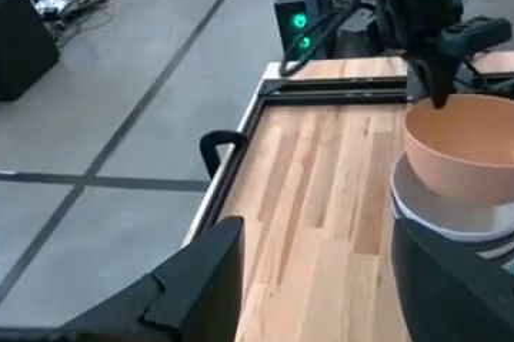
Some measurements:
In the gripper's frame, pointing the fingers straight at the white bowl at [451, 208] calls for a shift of 157mm to the right and 148mm down.
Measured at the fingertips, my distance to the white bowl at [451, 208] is 388mm.
